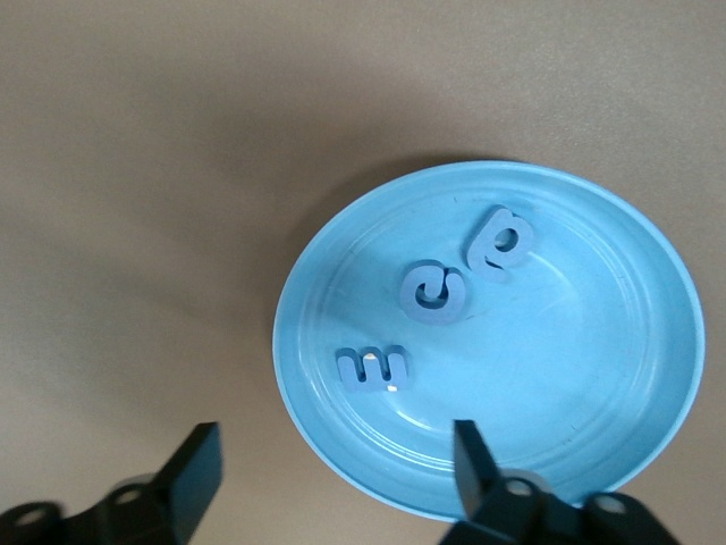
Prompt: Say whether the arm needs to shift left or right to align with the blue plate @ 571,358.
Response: Right.

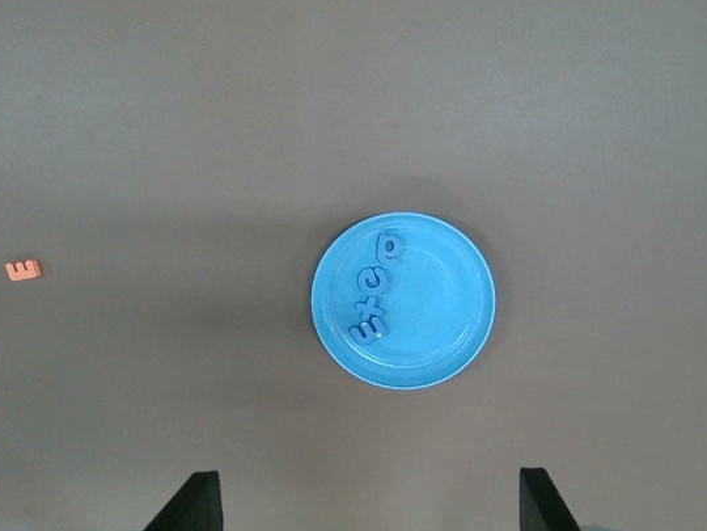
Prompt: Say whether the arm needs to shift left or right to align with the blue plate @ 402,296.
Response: Right.

